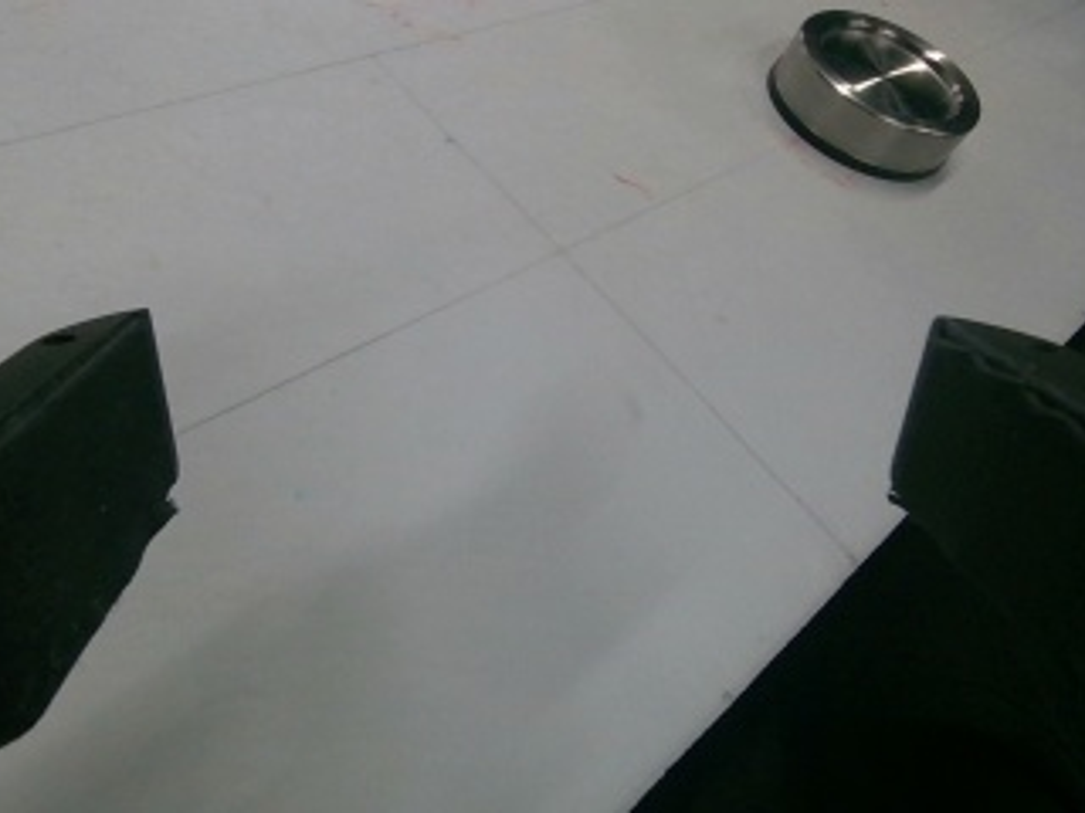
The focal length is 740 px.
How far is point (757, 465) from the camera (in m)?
0.178
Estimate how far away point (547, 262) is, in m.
0.198
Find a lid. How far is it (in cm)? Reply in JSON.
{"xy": [876, 93], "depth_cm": 25.4}
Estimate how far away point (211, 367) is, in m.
0.157
